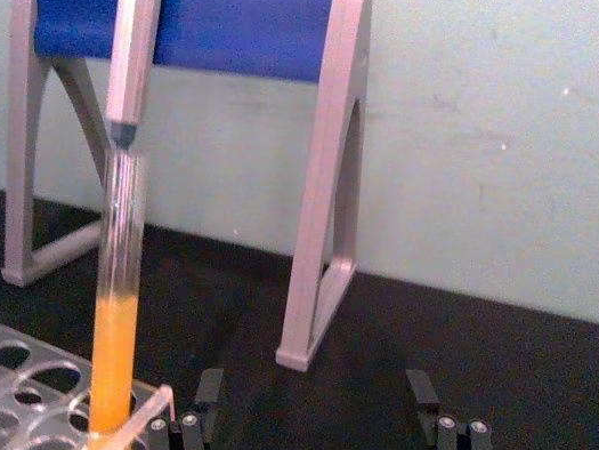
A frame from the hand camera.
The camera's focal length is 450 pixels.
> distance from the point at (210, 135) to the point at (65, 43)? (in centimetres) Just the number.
16.5
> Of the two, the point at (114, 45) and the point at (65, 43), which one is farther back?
point at (65, 43)
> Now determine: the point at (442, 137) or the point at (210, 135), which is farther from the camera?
point at (210, 135)
